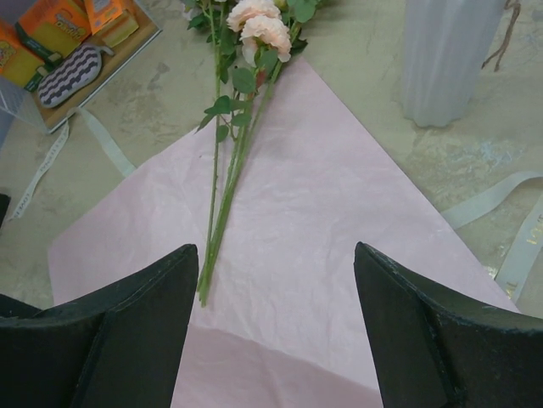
[request] What is the depth value of the spot at pixel x=217, y=295? Report lengths in centimetres.
[reply] 45.5 centimeters
[request] What is the depth value of the spot at pixel x=210, y=155? Report lengths in centimetres.
[reply] 51.8 centimeters
[request] What is the depth value of the spot at pixel x=70, y=30? Report lengths in centimetres.
[reply] 64.6 centimeters
[request] What is the depth value of the spot at pixel x=317, y=249? Report lengths in centimetres.
[reply] 42.9 centimeters
